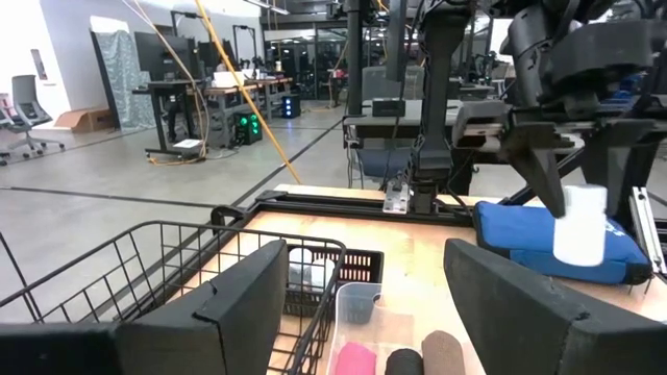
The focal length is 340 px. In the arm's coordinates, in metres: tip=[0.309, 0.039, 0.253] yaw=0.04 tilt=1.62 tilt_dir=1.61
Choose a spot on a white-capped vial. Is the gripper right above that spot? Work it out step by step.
White-capped vial: pixel (578, 225)
Going straight down, the gripper lands: below the picture
Offset right in the picture ~ 0.181 m
Offset up in the picture ~ 0.146 m
Picture right, in the arm's axes = (cos(yaw), sin(yaw)) = (cos(0.04), sin(0.04)) = (0.999, 0.040)
Picture up, in the arm's axes = (-sin(yaw), cos(yaw)) = (-0.040, 0.999)
Move = offset right * picture right + offset up * picture up = 0.181 * (0.999, 0.040) + 0.146 * (-0.040, 0.999) = (0.175, 0.153) m
Target = tip + move = (0.309, 0.039) + (0.175, 0.153) = (0.484, 0.192) m
Distance to move = sqrt(0.175**2 + 0.153**2) = 0.232 m
Lined up (within 0.02 m)? 0.232 >= 0.02, so no
